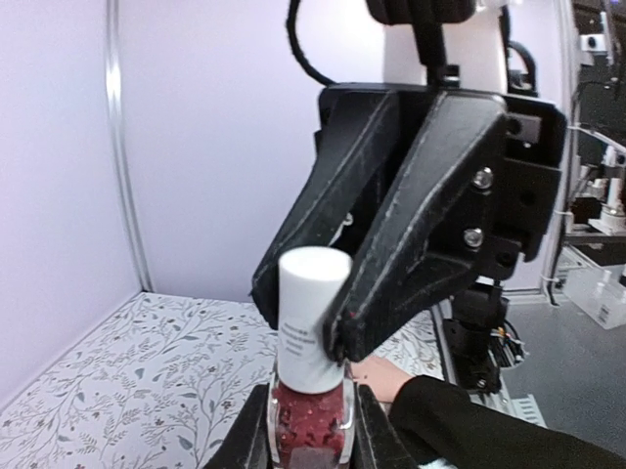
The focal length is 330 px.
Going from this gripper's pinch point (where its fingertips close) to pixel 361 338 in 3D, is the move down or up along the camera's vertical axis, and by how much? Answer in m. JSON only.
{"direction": "up", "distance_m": 0.031}

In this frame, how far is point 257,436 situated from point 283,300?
0.105 feet

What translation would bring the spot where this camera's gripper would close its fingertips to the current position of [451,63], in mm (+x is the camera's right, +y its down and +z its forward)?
(53, -114, 13)

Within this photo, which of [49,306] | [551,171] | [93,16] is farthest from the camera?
[93,16]

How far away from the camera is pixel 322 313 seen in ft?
0.209

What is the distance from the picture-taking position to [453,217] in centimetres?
9.9

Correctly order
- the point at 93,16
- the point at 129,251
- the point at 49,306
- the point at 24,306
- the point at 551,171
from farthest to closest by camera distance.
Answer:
the point at 129,251
the point at 93,16
the point at 49,306
the point at 24,306
the point at 551,171

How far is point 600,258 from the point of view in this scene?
33.64 inches

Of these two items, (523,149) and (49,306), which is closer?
(523,149)

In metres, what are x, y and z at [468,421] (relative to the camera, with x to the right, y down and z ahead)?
(0.189, 0.229, 0.323)

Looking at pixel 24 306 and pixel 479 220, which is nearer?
pixel 479 220

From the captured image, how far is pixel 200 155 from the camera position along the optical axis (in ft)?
2.311

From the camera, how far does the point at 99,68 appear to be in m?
0.630

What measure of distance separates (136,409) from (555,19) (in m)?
1.053

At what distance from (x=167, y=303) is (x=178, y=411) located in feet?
1.185

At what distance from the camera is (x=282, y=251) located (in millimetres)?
74

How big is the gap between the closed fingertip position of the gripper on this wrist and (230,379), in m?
0.458

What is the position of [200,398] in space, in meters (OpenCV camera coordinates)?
(-0.168, 0.258, 0.449)

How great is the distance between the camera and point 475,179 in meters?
0.090

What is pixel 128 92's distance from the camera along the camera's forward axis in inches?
27.06

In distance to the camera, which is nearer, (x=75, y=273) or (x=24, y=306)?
(x=24, y=306)

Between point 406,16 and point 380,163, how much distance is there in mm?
50

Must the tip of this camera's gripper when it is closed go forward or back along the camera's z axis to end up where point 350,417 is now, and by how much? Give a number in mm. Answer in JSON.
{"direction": "back", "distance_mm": 23}

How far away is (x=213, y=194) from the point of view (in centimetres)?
72.7

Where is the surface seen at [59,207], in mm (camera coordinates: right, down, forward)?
(-522, -47, 561)

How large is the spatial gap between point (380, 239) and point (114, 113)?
84.6 centimetres

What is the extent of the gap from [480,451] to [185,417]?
394 mm
